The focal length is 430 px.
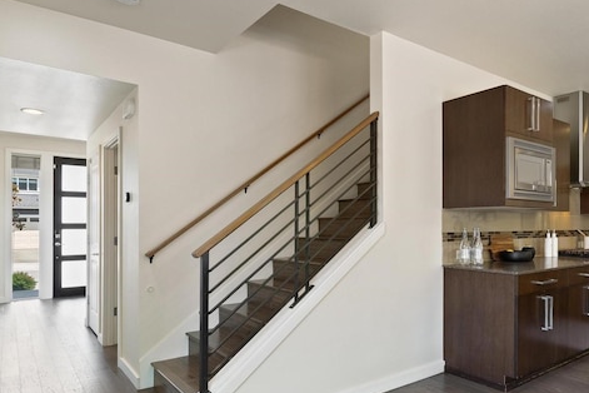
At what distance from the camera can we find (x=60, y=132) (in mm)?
4974

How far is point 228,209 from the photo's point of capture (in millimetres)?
3595

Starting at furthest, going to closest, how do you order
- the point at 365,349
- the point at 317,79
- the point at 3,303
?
the point at 3,303 → the point at 317,79 → the point at 365,349

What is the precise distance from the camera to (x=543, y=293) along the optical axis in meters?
3.15

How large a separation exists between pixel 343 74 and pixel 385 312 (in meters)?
2.52

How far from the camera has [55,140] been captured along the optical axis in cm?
748

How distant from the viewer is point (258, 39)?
382cm

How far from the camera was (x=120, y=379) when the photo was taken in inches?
132

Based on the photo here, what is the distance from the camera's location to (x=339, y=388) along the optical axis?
276 centimetres

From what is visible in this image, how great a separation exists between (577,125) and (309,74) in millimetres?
2927

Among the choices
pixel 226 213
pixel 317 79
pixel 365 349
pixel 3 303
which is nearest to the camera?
pixel 365 349

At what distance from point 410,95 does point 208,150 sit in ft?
5.48

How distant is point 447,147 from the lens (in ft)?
11.6

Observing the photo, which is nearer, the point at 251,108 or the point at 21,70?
the point at 21,70

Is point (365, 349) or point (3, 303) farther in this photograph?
point (3, 303)

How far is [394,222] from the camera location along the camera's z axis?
3.18 m

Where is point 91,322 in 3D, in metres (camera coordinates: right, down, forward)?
(-2.35, 1.47, 4.98)

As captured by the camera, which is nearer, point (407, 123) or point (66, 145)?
point (407, 123)

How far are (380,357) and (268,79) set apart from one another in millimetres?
2519

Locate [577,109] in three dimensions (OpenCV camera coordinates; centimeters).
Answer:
(303, -93, 453)

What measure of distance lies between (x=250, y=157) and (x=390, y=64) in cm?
138

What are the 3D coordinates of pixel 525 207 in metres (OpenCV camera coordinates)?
(1.87, 0.09, 3.38)

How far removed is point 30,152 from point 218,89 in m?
5.18
